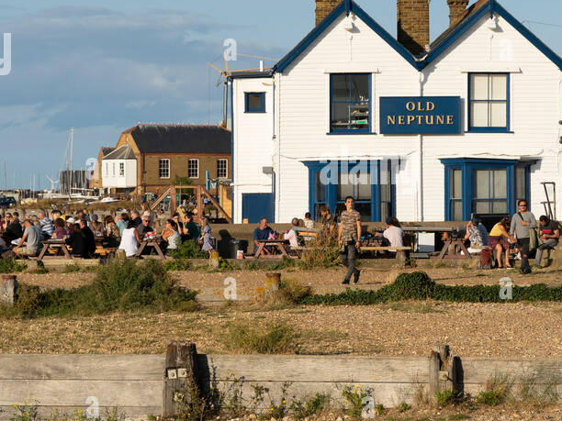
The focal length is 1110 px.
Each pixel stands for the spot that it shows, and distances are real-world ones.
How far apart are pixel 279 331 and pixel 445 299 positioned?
620 centimetres

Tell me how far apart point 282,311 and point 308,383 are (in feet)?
24.2

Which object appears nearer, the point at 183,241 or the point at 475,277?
the point at 475,277

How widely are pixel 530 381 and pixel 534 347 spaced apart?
11.3 ft

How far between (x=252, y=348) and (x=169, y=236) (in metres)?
15.2

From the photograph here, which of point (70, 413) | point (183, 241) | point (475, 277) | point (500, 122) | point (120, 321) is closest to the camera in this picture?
point (70, 413)

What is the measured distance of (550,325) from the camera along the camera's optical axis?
15894 mm

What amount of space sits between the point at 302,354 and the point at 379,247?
13.9m

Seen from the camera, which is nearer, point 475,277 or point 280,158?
point 475,277

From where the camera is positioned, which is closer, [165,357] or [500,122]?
[165,357]

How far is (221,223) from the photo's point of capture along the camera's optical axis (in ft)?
116

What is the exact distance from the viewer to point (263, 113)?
127ft

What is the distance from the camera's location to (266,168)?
3700 cm

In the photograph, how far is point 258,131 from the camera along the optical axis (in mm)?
38751

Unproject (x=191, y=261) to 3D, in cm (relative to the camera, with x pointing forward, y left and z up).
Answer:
(2601, 206, -119)

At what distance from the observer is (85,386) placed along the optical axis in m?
10.7

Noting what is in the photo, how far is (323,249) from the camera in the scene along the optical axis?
24.7 metres

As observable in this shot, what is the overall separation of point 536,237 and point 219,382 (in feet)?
50.7

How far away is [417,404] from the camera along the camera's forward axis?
34.7 ft

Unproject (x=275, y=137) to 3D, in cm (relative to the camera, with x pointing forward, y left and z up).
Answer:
(3425, 17, 225)

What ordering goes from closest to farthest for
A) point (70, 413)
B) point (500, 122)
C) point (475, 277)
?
point (70, 413)
point (475, 277)
point (500, 122)

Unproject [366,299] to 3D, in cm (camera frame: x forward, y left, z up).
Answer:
(1891, -146, -152)

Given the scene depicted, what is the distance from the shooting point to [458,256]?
25720 mm
